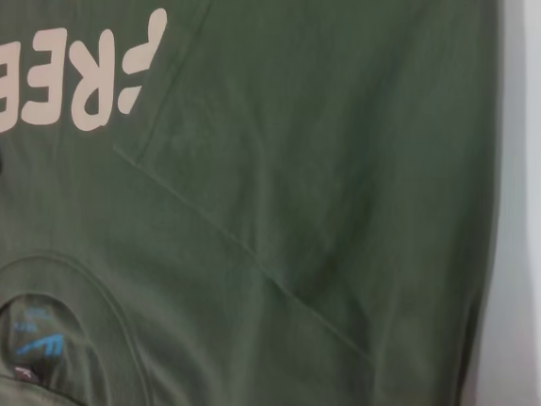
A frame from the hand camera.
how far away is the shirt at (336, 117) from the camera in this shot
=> 8.4 in.
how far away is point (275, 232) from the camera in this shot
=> 9.0 in.
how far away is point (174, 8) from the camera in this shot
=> 10.6 in.
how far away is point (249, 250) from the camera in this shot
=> 9.3 in.
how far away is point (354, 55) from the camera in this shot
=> 8.3 in.
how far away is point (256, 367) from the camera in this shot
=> 9.0 in.
